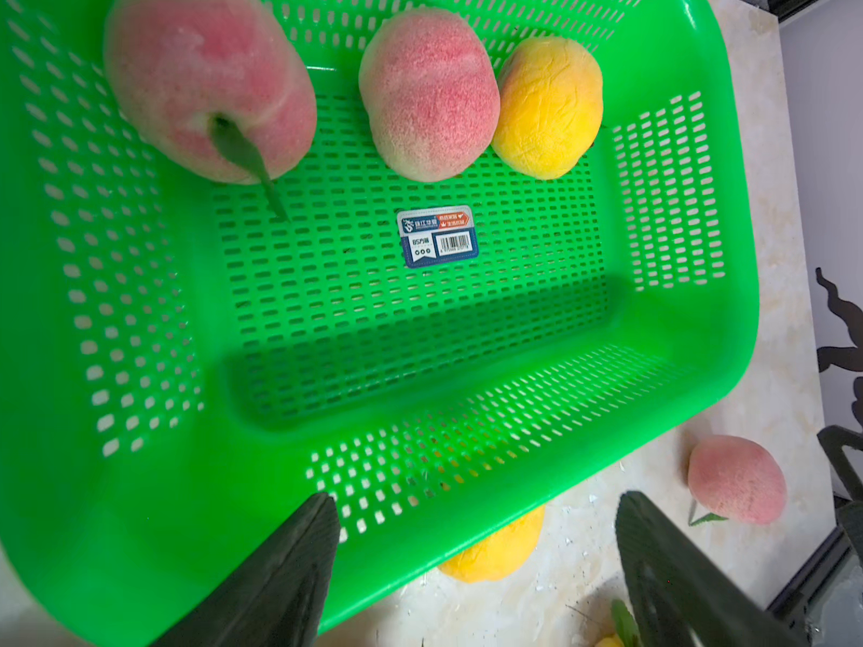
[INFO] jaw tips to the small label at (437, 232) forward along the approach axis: 17.2 centimeters
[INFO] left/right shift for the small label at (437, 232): left: 2.2 centimeters
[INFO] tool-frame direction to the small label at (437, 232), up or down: up
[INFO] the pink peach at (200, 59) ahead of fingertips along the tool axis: 8.5 centimeters
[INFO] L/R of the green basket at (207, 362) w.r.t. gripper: left
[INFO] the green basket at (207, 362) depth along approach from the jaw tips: 8.2 centimeters
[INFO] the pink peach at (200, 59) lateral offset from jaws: left: 9.3 centimeters
